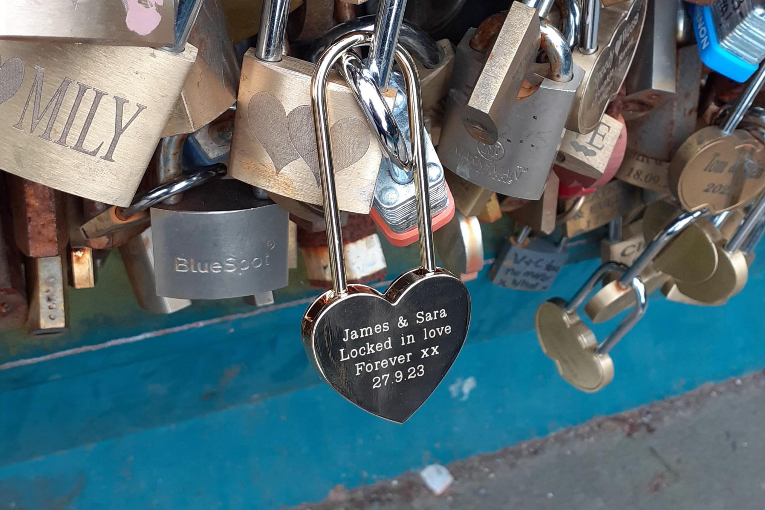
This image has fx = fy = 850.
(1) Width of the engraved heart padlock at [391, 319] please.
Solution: Roughly 4.0 centimeters.
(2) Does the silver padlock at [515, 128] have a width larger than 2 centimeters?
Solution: Yes.
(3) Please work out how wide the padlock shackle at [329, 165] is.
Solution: Roughly 2.5 centimeters.
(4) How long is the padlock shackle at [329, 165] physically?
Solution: Roughly 6.3 centimeters.
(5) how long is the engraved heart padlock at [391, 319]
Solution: Roughly 10.0 centimeters.
